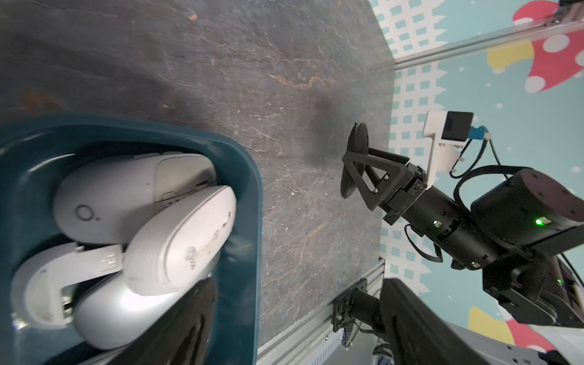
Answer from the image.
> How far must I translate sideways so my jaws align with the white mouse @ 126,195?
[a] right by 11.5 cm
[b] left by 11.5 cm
[b]
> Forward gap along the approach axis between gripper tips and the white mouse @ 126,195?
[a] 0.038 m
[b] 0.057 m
[b]
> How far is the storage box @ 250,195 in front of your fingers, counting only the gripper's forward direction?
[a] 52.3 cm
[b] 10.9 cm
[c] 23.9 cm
[b]
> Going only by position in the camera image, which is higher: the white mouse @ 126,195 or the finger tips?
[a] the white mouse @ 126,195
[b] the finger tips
[a]
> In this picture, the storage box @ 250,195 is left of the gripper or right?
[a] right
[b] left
[b]
